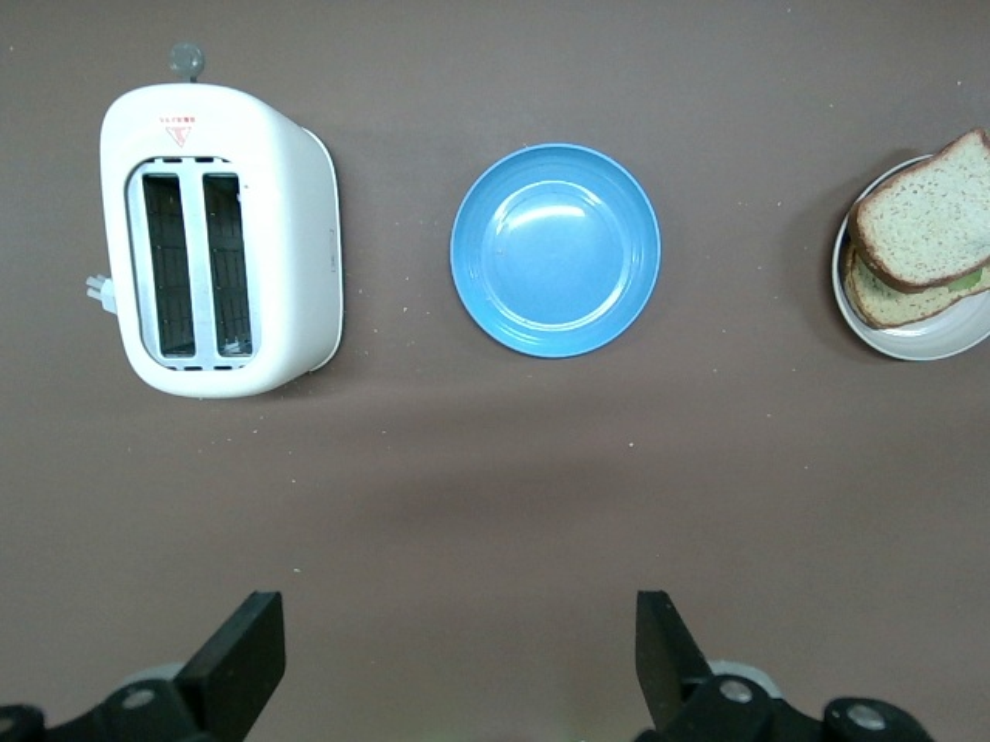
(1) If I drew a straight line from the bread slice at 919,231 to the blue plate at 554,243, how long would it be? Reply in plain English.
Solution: approx 32.8 centimeters
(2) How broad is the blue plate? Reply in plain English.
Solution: It measures about 19.6 centimeters.
